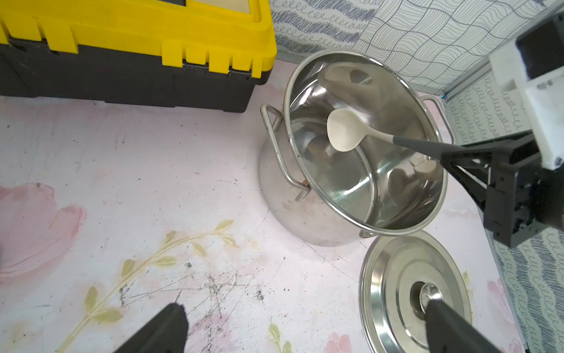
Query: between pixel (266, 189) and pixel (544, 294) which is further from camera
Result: pixel (544, 294)
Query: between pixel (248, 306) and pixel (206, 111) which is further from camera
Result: pixel (206, 111)
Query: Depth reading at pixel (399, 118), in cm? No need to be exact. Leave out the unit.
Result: 43
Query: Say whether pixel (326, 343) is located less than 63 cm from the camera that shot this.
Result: yes
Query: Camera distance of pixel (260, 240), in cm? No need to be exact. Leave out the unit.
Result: 41
